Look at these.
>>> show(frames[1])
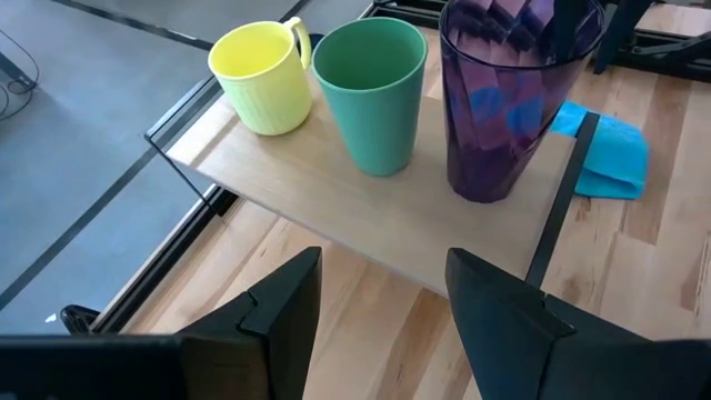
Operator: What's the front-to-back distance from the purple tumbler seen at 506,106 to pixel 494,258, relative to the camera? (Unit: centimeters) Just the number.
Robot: 8.3
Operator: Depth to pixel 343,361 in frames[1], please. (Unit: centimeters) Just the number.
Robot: 41.1
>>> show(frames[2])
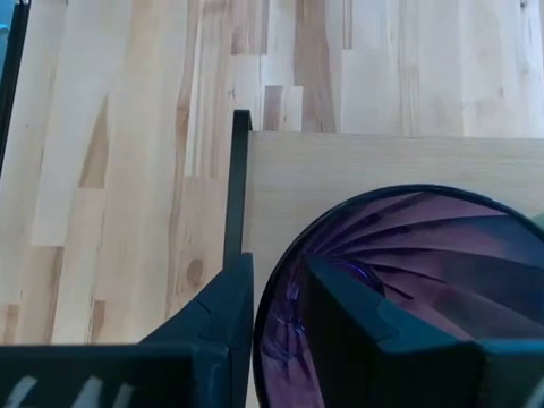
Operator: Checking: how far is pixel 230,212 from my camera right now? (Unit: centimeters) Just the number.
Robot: 24.1
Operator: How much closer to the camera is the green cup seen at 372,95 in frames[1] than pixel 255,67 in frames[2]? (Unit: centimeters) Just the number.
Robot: 19.5
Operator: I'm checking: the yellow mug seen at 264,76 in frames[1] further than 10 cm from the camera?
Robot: yep
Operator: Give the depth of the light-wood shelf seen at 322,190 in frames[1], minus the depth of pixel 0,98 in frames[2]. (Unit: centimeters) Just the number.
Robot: -8.3
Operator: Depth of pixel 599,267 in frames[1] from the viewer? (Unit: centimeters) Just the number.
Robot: 42.0
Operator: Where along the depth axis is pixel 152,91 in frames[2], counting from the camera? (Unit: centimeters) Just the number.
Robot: 44.0
